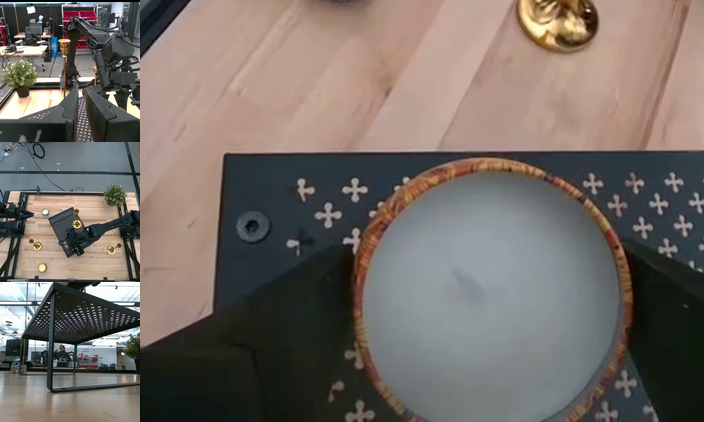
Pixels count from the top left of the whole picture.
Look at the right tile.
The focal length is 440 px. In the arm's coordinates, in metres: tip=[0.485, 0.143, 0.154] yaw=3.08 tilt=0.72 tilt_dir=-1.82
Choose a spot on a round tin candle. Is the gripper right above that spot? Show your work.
Round tin candle: pixel (487, 280)
Where the gripper would land: (481, 258)
Offset right in the picture: about -0.003 m
Offset up in the picture: about -0.007 m
Picture right, in the arm's axes = (cos(yaw), sin(yaw)) = (cos(3.08), sin(3.08)) = (-0.998, 0.062)
Picture up, in the arm's axes = (-sin(yaw), cos(yaw)) = (-0.062, -0.998)
Move = offset right * picture right + offset up * picture up = -0.003 * (-0.998, 0.062) + (-0.007) * (-0.062, -0.998) = (0.003, 0.007) m
New position = tip + move = (0.485, 0.143) + (0.003, 0.007) = (0.488, 0.150) m
Length of the move = sqrt(0.003^2 + 0.007^2) = 0.008 m
Lined up (within 0.02 m)? 0.008 < 0.02, so yes
